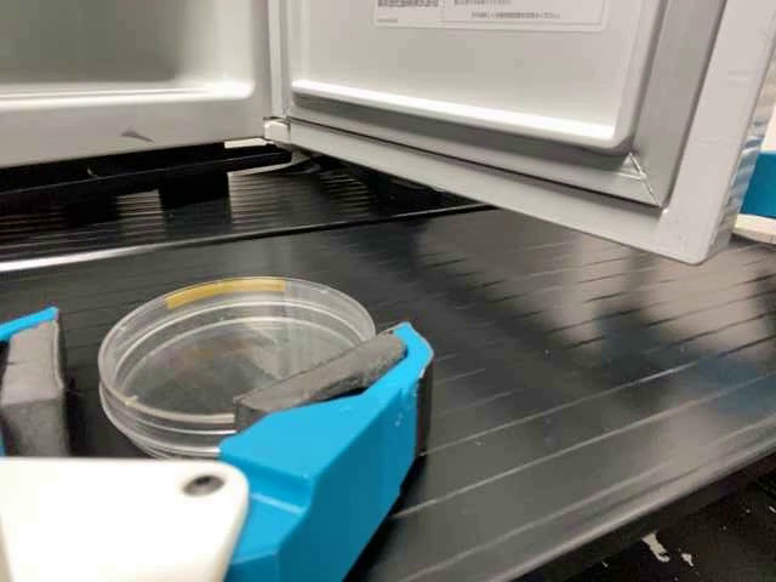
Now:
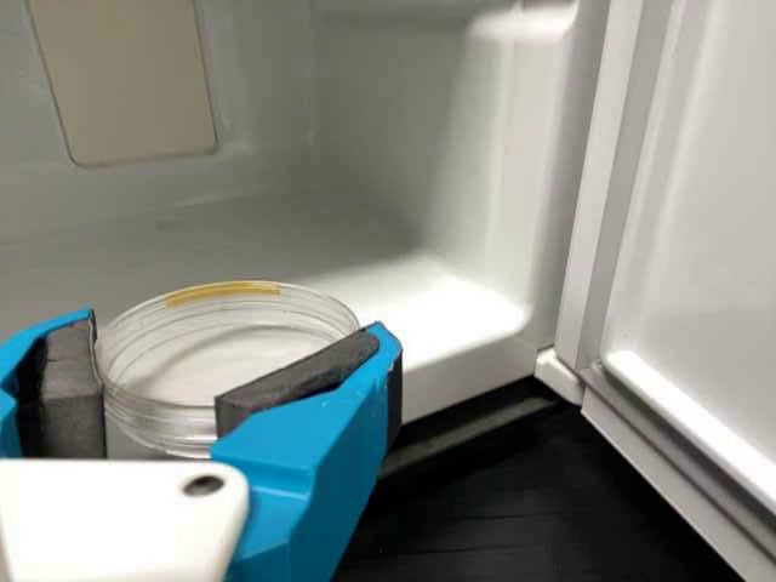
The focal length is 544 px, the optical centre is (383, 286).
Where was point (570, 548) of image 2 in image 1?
[289, 208]
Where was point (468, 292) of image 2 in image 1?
[214, 85]
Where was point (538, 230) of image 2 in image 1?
[249, 21]
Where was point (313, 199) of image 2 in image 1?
[83, 62]
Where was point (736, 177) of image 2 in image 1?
out of view
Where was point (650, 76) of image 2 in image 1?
out of view
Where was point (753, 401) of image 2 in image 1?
[350, 63]
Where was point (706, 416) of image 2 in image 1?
[337, 87]
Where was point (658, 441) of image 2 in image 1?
[323, 122]
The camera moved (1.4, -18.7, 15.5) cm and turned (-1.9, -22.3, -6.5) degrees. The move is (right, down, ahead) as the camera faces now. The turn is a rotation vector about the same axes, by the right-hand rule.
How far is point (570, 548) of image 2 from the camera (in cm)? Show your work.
Same point in image 1: (289, 208)
Lens distortion: small
Corrected for the turn = (289, 208) rotated by (1.9, 22.3, 6.5) degrees = (514, 190)
Shift in y = 190 - 548 = -358 px
Pixels from centre = 190 - 286 = -96 px
Depth = (focal length × move down - pixels from centre × move ahead) / shift = (544 × (-18.7) - (-96) × 15.5) / (-358) = (-10172.8 - (-1488)) / (-358) = -8684.8 / (-358) = 24.3 cm
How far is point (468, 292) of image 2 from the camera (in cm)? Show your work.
Same point in image 1: (214, 85)
Lens distortion: small
Corrected for the turn = (214, 85) rotated by (1.9, 22.3, 6.5) degrees = (454, 66)
Shift in y = 66 - 292 = -226 px
Pixels from centre = 66 - 286 = -220 px
Depth = (focal length × move down - pixels from centre × move ahead) / shift = (544 × (-18.7) - (-220) × 15.5) / (-226) = (-10172.8 - (-3410)) / (-226) = -6762.8 / (-226) = 29.9 cm
